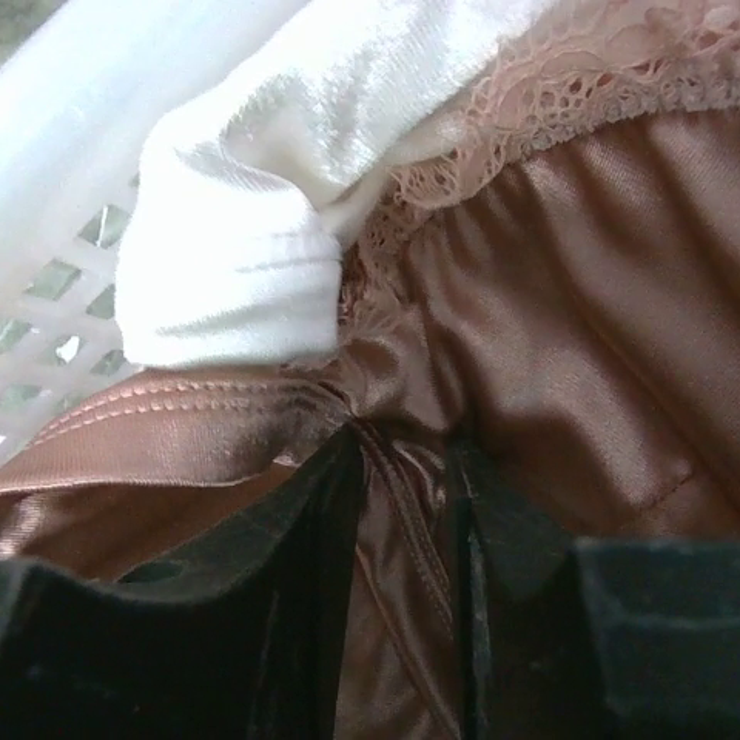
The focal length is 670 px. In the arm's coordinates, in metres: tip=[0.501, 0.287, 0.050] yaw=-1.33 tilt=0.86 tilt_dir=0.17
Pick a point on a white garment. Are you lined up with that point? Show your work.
White garment: at (242, 232)
Spot straight below the gripper: (402, 450)
Error right in the picture ≈ -0.030 m
Error up in the picture ≈ 0.042 m
Picture right, in the arm's axes = (cos(yaw), sin(yaw)) = (cos(-1.33), sin(-1.33)) = (0.238, -0.971)
Picture up, in the arm's axes = (-sin(yaw), cos(yaw)) = (0.971, 0.238)
Move = error right * picture right + error up * picture up = -0.030 * (0.238, -0.971) + 0.042 * (0.971, 0.238) = (0.034, 0.039) m
New position = tip + move = (0.501, 0.287) + (0.034, 0.039) = (0.535, 0.326) m
Length of the move = sqrt(0.034^2 + 0.039^2) = 0.052 m
Lined up (within 0.02 m)? 0.052 >= 0.02, so no
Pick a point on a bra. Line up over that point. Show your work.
Bra: at (719, 309)
Spot straight below the gripper: (402, 450)
Error right in the picture ≈ 0.059 m
Error up in the picture ≈ 0.030 m
Picture right, in the arm's axes = (cos(yaw), sin(yaw)) = (cos(-1.33), sin(-1.33)) = (0.238, -0.971)
Picture up, in the arm's axes = (-sin(yaw), cos(yaw)) = (0.971, 0.238)
Move = error right * picture right + error up * picture up = 0.059 * (0.238, -0.971) + 0.030 * (0.971, 0.238) = (0.043, -0.050) m
New position = tip + move = (0.501, 0.287) + (0.043, -0.050) = (0.544, 0.237) m
Length of the move = sqrt(0.043^2 + (-0.050)^2) = 0.066 m
Lined up already (within 0.02 m)? 0.066 >= 0.02, so no
